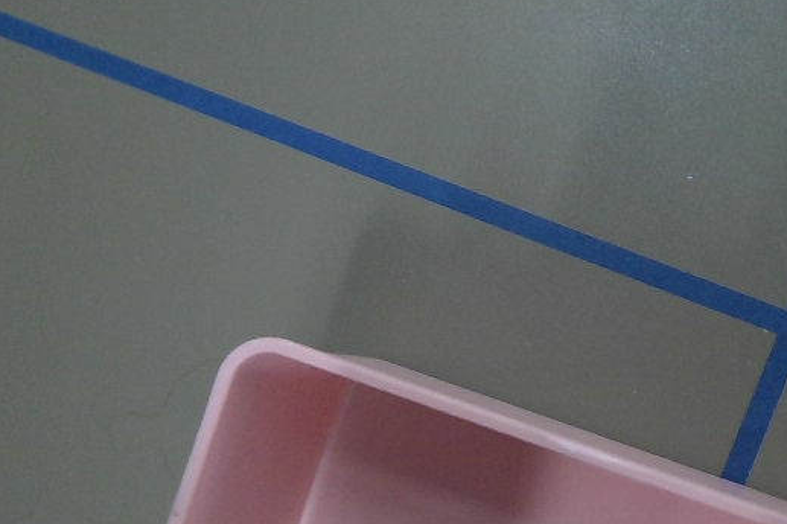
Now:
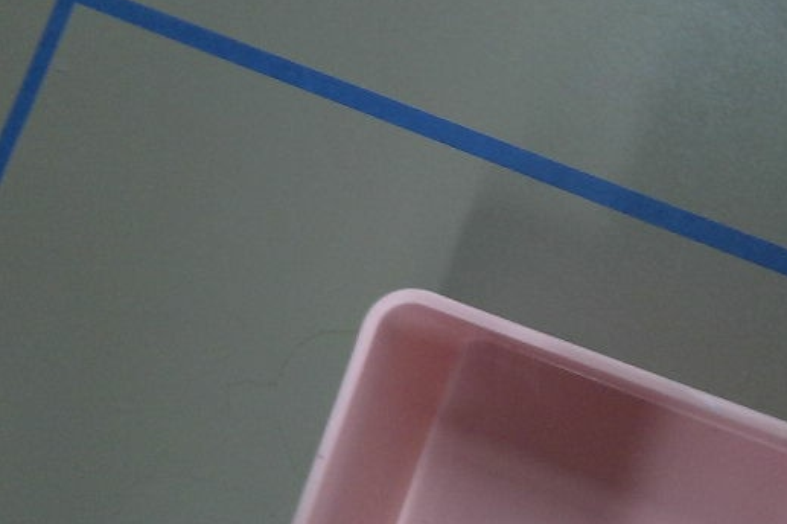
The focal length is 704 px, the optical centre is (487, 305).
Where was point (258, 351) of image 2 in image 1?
[145, 379]
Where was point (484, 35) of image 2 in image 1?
[372, 50]
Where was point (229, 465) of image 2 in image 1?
[118, 497]
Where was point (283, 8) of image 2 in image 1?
[162, 18]
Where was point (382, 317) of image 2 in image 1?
[238, 367]
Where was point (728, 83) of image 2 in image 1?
[617, 101]
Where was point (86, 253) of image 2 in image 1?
out of view
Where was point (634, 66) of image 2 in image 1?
[524, 83]
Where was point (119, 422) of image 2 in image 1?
[2, 455]
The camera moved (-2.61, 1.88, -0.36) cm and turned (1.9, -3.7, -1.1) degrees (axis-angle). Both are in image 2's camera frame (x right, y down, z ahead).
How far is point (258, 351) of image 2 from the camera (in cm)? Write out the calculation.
In image 1: (145, 379)
Lens distortion: small
Corrected for the turn = (145, 379) rotated by (-1.9, 3.7, 1.1) degrees = (197, 394)
Shift in x = 197 - 258 = -61 px
Pixels from centre = 197 - 487 = -290 px
Depth = (focal length × move right - pixels from centre × move ahead) / shift = (704 × (-2.61) - (-290) × (-0.36)) / (-61) = (-1837.44 - 104.4) / (-61) = -1941.84 / (-61) = 31.8 cm
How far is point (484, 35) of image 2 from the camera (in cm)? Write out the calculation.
In image 1: (372, 50)
Lens distortion: small
Corrected for the turn = (372, 50) rotated by (-1.9, 3.7, 1.1) degrees = (424, 76)
Shift in x = 424 - 484 = -60 px
Pixels from centre = 424 - 487 = -63 px
Depth = (focal length × move right - pixels from centre × move ahead) / shift = (704 × (-2.61) - (-63) × (-0.36)) / (-60) = (-1837.44 - 22.68) / (-60) = -1860.12 / (-60) = 31.0 cm
